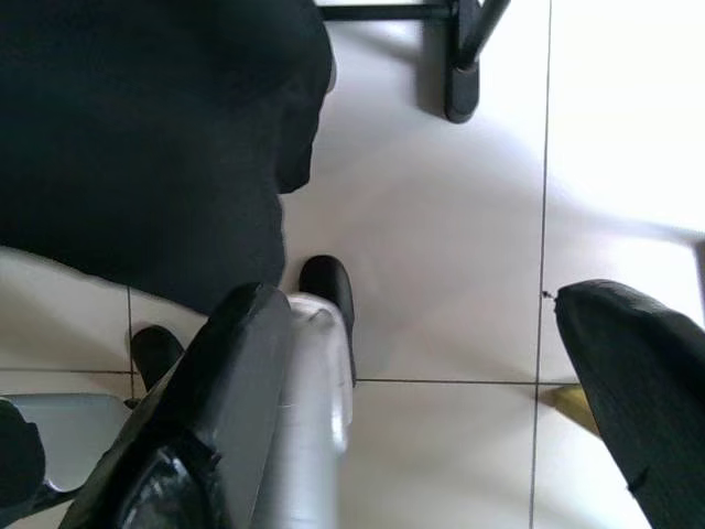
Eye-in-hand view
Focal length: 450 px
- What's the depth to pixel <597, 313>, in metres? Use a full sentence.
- The depth of pixel <597, 313> is 0.085 metres.
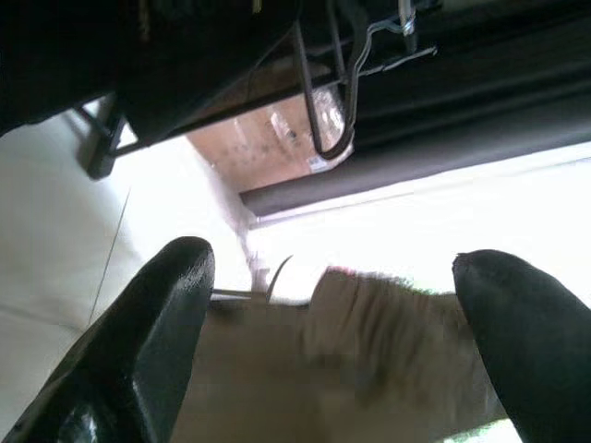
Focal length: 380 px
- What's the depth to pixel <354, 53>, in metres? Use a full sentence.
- The depth of pixel <354, 53> is 0.689 metres.
